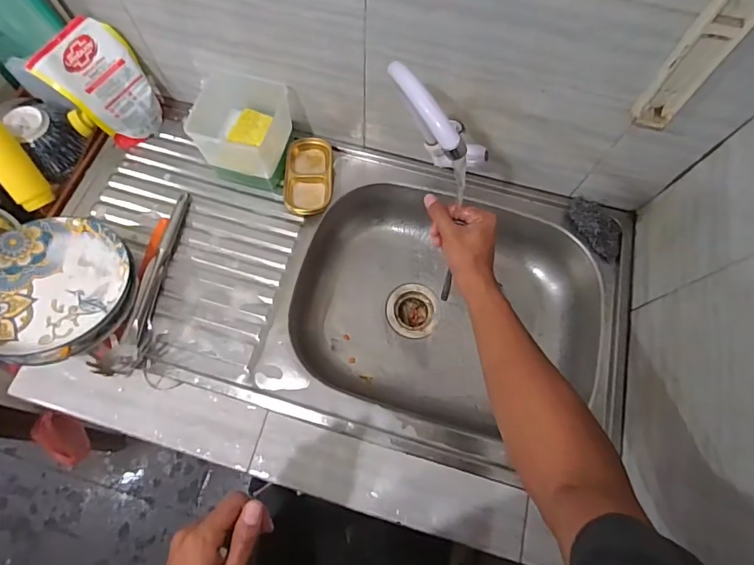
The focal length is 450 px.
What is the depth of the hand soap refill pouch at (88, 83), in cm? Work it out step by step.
Edge pixels: (45, 44), (157, 134)
Actual span ≈ 26.0 cm
Span in the image = √((157 - 45)² + (134 - 44)²) = 144 px
Depth = focal length · actual span / span in the image = 450 · 26.0 / 144 = 81.2 cm
